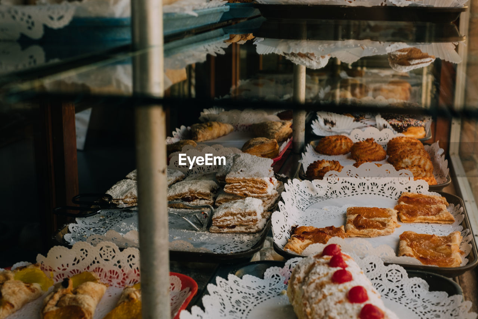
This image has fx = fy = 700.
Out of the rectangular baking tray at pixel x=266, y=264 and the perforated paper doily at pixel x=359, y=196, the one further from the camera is the perforated paper doily.
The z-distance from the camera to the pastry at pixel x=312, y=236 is 38 in.
